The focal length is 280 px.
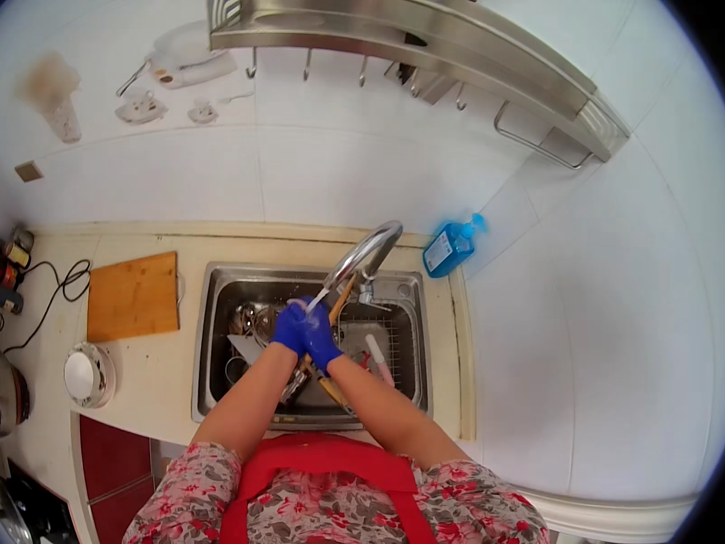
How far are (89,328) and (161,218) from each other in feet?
1.320

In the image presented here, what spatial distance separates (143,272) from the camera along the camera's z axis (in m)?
0.598

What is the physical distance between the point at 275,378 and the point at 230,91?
47.4cm

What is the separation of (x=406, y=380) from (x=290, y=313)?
431mm

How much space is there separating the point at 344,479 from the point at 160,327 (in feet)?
1.987

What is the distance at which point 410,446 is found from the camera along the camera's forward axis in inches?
13.11

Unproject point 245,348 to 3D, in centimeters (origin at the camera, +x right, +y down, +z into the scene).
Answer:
(-33.1, 22.2, 73.0)

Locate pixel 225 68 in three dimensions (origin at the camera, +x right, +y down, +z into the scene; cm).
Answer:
(-19.6, -31.3, 30.2)

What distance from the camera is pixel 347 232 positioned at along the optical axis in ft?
2.550

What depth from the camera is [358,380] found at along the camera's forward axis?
423 millimetres

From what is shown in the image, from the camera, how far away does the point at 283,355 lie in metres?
0.438

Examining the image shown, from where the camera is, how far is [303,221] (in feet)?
2.433

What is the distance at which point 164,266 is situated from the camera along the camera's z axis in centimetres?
62.9

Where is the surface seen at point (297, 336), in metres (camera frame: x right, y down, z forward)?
(-0.112, 0.112, 0.466)

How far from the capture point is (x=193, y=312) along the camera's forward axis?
2.037 ft

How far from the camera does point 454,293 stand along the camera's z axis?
0.809 meters

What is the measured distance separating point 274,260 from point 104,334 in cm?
55.5

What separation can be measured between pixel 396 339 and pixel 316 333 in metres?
0.403
